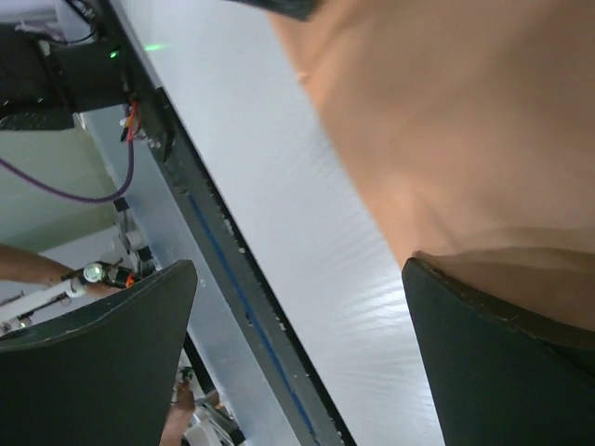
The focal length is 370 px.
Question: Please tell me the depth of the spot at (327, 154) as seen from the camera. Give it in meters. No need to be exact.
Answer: The spot at (327, 154) sits about 0.19 meters away.

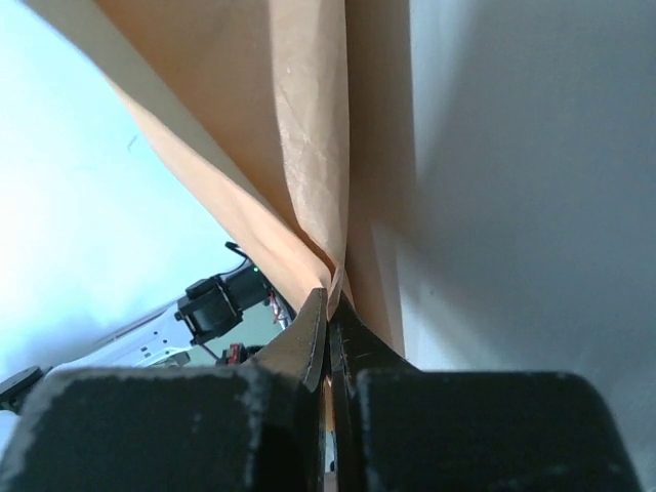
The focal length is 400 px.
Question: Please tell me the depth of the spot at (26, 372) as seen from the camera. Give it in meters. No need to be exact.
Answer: The spot at (26, 372) sits about 0.55 meters away.

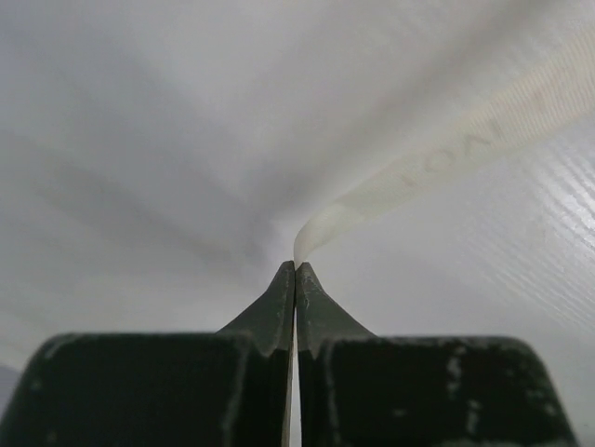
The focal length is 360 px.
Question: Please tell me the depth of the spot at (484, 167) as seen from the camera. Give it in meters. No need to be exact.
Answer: The spot at (484, 167) sits about 0.14 meters away.

